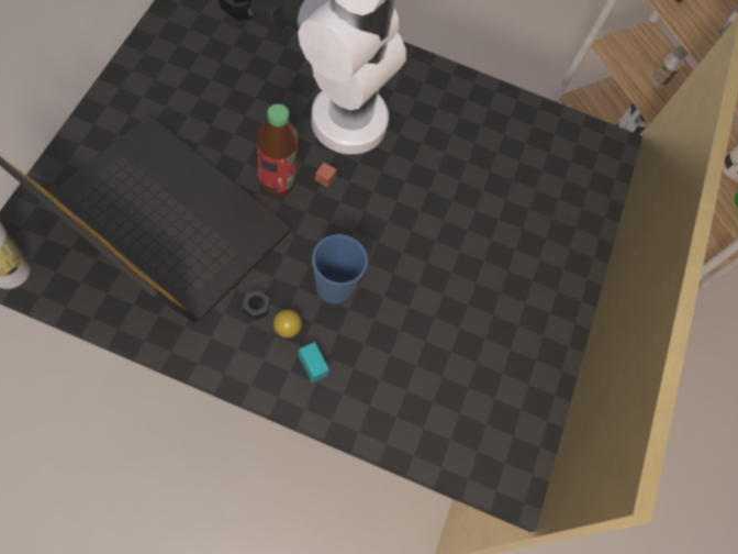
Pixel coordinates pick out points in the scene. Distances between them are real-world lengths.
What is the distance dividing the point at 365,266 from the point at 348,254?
2.33 inches

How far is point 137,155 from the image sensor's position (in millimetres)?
1195

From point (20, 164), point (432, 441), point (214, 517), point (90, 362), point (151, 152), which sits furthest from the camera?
point (20, 164)

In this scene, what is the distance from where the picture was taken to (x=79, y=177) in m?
1.16

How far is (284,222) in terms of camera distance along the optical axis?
1180 millimetres

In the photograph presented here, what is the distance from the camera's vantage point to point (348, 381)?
43.14 inches

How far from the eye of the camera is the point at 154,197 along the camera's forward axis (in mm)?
1167

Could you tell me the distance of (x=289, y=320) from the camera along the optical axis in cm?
107.9

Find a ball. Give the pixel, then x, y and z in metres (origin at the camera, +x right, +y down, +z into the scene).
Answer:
(287, 323), at (-0.123, 0.070, 1.077)

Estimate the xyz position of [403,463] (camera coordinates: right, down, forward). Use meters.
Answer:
(0.051, 0.274, 1.056)

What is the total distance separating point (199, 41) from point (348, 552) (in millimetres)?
1154

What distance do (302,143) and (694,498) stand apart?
1348 mm

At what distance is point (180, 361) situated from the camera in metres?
1.07

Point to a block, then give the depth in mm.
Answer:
(313,362), 1069 mm

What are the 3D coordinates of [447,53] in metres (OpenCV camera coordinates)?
(0.252, -0.719, 2.307)

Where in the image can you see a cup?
(338,267)

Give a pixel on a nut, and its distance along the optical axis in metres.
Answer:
(254,297), 1.117 metres

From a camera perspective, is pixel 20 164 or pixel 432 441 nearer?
pixel 432 441

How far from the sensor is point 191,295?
3.628 feet

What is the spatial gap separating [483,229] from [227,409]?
853 millimetres

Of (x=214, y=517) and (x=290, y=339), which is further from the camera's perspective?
(x=214, y=517)
